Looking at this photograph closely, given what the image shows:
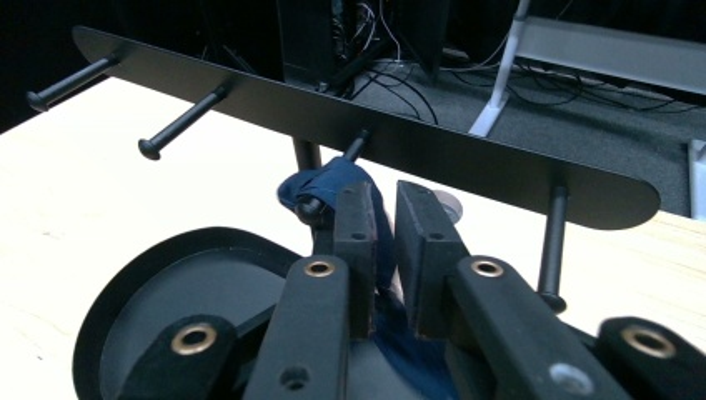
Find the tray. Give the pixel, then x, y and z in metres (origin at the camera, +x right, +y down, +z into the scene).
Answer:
(132, 317), at (-0.173, 0.093, 0.283)

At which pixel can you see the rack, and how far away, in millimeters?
(433, 154), 123 millimeters

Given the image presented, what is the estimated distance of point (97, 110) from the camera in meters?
0.50

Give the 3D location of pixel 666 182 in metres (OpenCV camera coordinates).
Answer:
(1.064, -0.059, 1.216)

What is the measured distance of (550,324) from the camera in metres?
0.06

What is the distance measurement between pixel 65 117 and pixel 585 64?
1505 mm

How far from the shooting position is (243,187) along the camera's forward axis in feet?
1.25

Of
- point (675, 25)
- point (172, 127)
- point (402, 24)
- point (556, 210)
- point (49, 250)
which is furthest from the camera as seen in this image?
point (402, 24)

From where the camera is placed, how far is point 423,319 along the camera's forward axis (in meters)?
0.08

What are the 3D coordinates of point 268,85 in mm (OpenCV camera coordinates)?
(-31, -43, 136)

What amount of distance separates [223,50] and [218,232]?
140.3 centimetres

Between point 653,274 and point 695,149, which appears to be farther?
point 695,149

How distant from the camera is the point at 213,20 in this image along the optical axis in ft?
4.58

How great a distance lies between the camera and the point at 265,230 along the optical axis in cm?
34.1

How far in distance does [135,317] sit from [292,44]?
4.367 feet

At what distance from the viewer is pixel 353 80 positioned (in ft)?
5.74

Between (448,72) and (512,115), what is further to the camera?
(448,72)

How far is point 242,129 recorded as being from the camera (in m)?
0.46

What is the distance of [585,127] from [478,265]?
1672 millimetres
